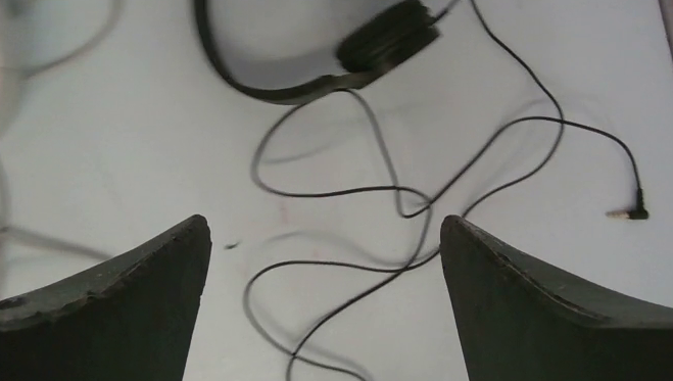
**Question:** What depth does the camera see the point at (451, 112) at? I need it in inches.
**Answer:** about 13.3 in

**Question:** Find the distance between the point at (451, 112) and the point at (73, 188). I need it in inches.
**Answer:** about 11.6 in

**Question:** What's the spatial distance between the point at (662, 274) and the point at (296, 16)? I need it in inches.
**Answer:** about 13.7 in

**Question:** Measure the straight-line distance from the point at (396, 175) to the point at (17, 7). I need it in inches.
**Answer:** about 12.4 in

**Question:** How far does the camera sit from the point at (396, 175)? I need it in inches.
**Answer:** about 13.3 in

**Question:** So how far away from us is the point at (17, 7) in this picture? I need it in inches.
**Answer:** about 12.6 in

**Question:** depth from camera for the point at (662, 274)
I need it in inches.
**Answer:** about 13.8 in

